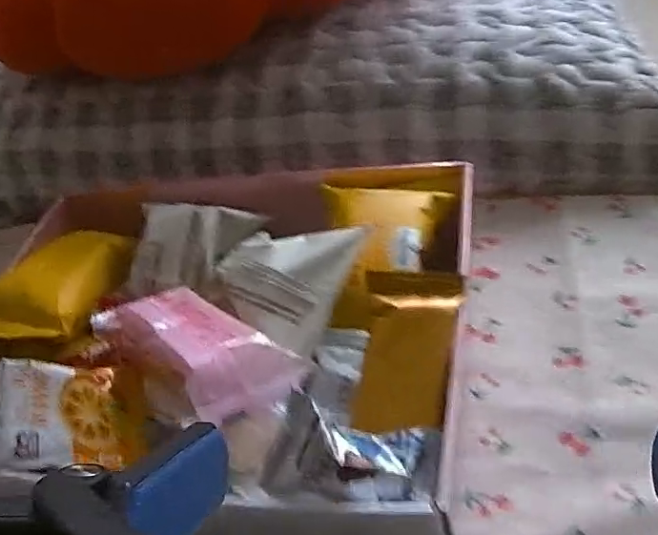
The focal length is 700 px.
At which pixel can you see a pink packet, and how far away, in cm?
(202, 346), 26.7 cm

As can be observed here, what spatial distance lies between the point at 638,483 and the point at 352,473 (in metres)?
0.12

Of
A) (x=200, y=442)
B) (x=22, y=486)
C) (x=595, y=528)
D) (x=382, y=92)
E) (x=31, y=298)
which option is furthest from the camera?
(x=382, y=92)

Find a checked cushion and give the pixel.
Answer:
(401, 86)

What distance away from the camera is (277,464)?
23.6cm

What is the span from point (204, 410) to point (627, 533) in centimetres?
16.3

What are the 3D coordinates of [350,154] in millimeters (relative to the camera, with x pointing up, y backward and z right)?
(66, -418, 12)

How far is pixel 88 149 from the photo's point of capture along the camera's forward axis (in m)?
0.47

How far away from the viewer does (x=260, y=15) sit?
16.18 inches

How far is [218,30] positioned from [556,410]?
283mm

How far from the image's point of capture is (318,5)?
43.3 centimetres

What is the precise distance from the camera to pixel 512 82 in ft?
1.28

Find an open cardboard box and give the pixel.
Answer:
[456, 259]

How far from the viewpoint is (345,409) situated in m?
0.27

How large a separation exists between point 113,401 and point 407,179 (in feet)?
0.60

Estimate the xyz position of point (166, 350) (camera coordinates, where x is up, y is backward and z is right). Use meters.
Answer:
(-0.032, -0.271, -0.064)

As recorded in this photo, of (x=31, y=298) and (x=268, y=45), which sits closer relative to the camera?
(x=31, y=298)

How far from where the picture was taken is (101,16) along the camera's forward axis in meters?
0.40

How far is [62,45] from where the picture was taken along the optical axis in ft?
1.40

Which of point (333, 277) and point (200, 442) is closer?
point (200, 442)
